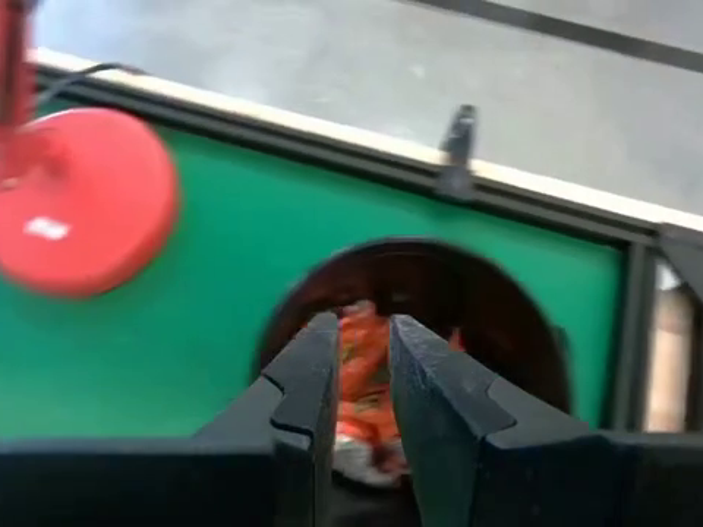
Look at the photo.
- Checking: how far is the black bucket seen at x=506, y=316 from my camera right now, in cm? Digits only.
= 25.2
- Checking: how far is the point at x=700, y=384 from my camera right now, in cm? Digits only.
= 31.9
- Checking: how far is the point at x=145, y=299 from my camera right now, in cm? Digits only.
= 33.7
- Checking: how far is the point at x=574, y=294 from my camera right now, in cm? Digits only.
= 34.5
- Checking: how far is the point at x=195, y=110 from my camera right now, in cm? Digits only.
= 37.4
